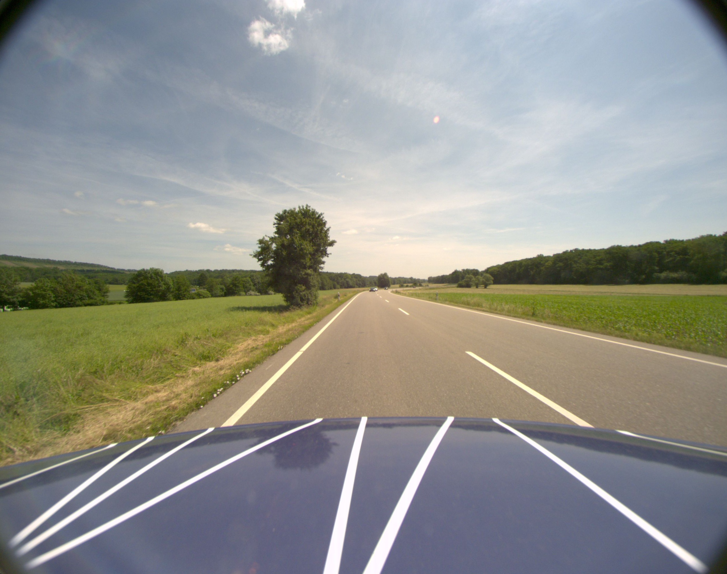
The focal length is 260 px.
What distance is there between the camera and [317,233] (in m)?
23.6

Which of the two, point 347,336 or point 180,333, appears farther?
point 180,333

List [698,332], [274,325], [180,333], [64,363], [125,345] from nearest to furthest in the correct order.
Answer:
1. [64,363]
2. [125,345]
3. [180,333]
4. [274,325]
5. [698,332]

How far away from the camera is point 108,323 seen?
16247 millimetres

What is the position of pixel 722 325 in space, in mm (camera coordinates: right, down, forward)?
(23092, 2297, 16485)

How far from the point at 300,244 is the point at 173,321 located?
1026cm

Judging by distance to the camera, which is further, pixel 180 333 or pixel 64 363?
pixel 180 333

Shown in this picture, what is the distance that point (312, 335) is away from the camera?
8917 millimetres

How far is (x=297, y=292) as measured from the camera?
22.3 m

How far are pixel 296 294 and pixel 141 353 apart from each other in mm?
13917

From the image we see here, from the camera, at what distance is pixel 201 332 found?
11.2 meters

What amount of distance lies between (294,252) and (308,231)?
2111 mm

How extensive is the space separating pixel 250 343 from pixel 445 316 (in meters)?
9.58

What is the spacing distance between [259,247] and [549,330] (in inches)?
796

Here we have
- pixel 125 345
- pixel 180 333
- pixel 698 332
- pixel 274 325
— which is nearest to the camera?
pixel 125 345

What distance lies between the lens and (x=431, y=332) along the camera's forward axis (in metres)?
9.09

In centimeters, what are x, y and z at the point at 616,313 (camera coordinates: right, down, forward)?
(2354, 220, 2389)

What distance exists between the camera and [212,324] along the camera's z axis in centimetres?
1248

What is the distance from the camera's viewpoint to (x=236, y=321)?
14.1 metres

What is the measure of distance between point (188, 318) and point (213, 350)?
9.42 metres

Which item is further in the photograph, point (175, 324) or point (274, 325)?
point (175, 324)

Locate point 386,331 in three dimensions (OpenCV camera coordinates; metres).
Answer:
(0.80, 1.53, 9.36)

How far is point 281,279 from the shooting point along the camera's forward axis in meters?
21.5
